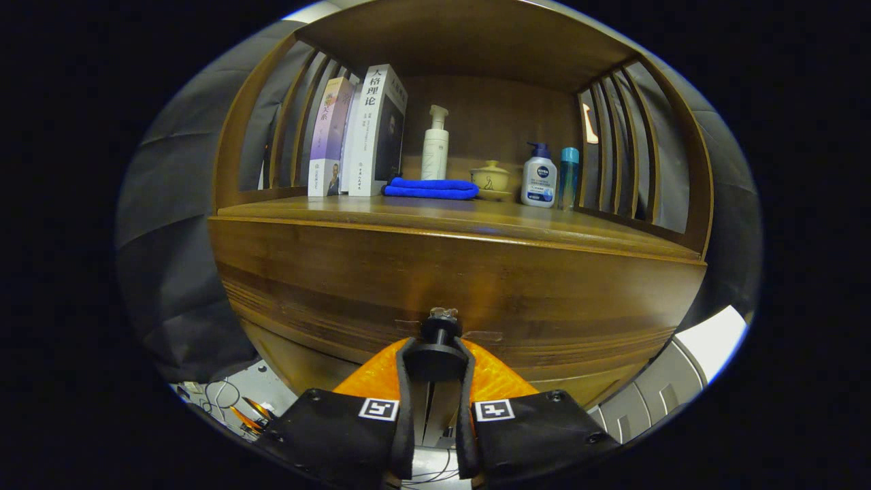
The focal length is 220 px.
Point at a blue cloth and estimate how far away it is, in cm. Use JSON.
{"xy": [439, 189], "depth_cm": 31.4}
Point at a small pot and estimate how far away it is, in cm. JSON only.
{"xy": [488, 175], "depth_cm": 35.7}
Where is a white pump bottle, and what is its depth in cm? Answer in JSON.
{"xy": [433, 160], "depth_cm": 34.7}
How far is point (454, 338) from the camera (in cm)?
13.2
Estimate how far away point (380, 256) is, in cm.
13.5
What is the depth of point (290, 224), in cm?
13.7
